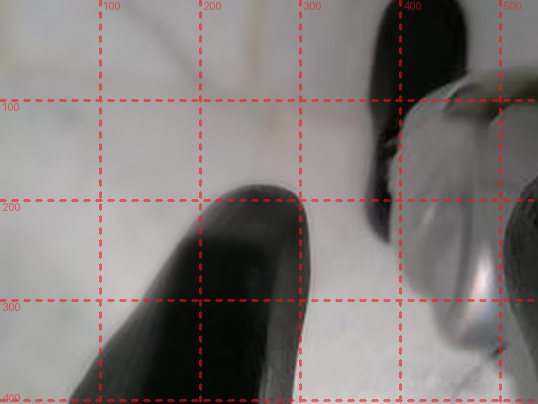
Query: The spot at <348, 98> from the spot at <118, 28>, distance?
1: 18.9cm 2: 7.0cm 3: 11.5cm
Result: 1
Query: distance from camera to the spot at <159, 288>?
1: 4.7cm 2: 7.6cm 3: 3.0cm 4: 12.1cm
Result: 2
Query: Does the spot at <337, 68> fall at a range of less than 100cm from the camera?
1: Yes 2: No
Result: 1
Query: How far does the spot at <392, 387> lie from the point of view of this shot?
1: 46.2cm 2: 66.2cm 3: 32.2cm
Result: 2
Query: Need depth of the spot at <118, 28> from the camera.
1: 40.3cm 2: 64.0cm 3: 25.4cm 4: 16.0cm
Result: 2
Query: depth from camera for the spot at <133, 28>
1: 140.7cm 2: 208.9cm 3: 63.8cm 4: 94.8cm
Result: 3
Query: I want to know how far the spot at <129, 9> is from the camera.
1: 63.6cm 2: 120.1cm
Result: 1
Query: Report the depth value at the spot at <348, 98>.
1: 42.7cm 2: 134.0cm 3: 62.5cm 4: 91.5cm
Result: 3
